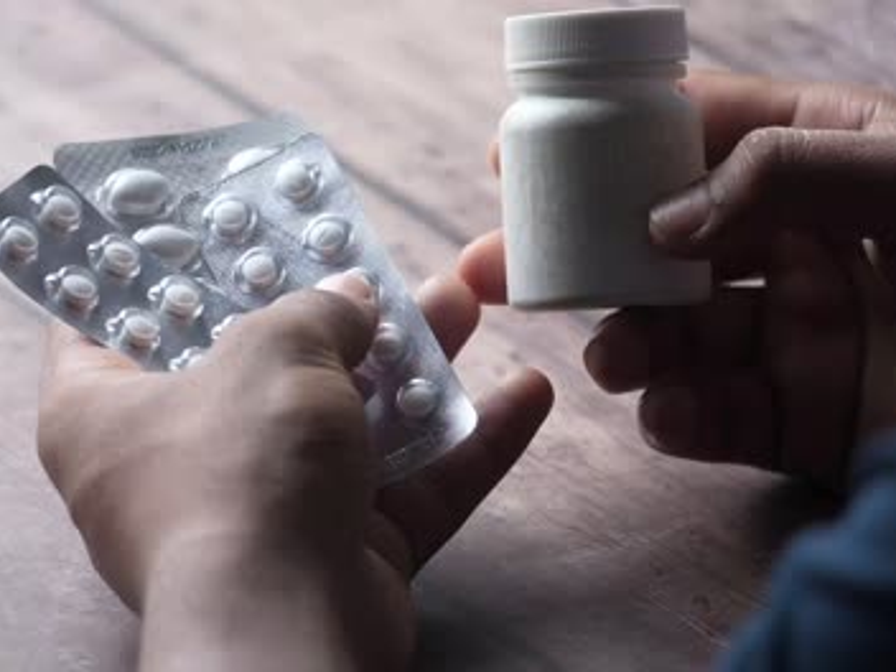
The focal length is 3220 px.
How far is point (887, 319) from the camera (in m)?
0.86
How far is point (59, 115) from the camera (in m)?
0.99
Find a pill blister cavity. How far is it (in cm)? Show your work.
Location: (136, 194)
Opposite edges: (100, 194), (171, 192)
Size in pixels = √((171 - 100)² + (194 - 192)²) = 71 px
Real size ≈ 1.9 cm
Distance = focal length × real size / size in pixels = 3220 × 1.9 / 71 = 86.2 cm
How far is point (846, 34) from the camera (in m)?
1.04
